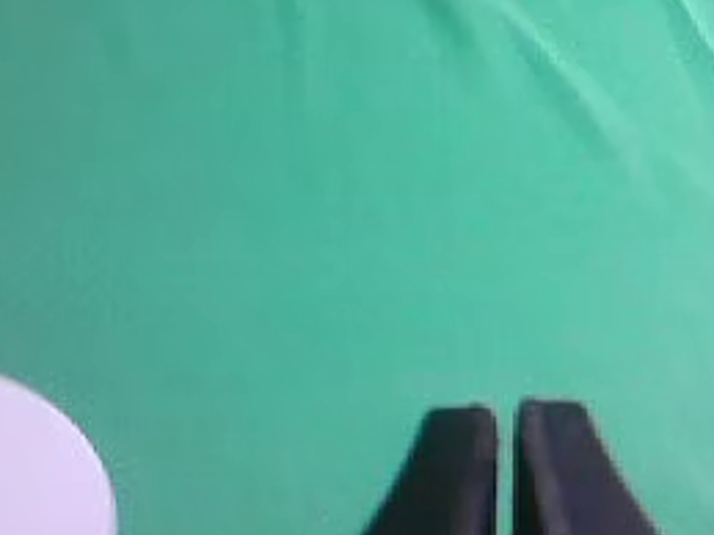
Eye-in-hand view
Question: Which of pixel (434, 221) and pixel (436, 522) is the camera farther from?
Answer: Pixel (434, 221).

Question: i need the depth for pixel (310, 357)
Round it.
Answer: Approx. 19 in.

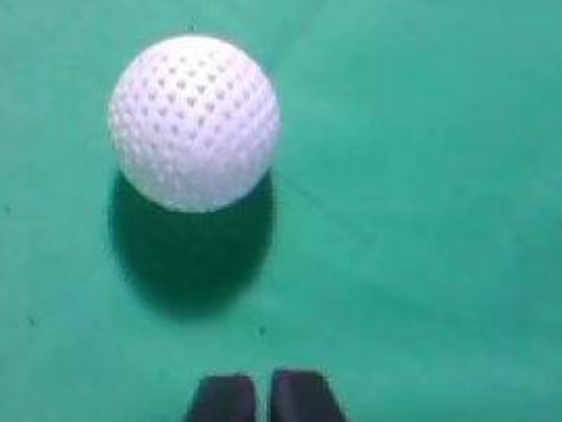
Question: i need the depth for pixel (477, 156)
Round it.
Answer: Approx. 10 in.

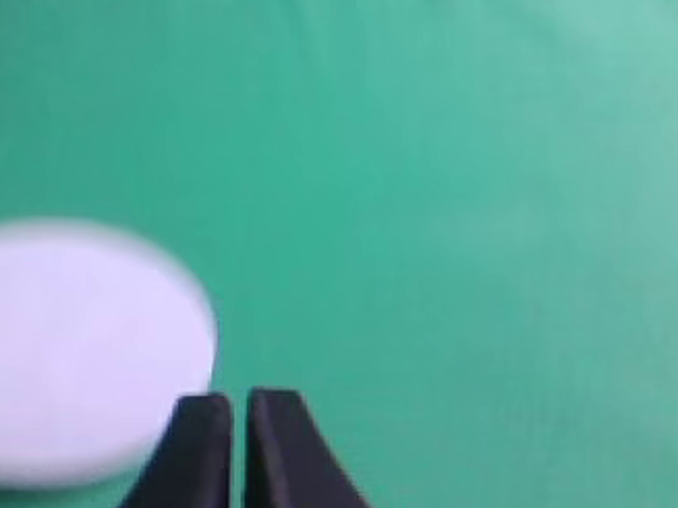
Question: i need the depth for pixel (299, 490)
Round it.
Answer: Approx. 4 in.

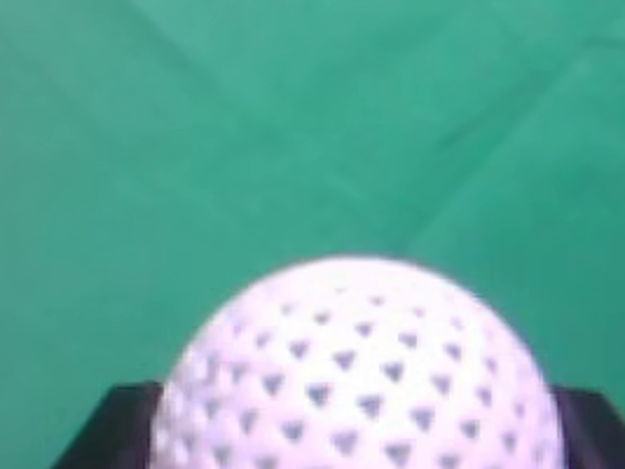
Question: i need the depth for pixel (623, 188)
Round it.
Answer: Approx. 12 in.

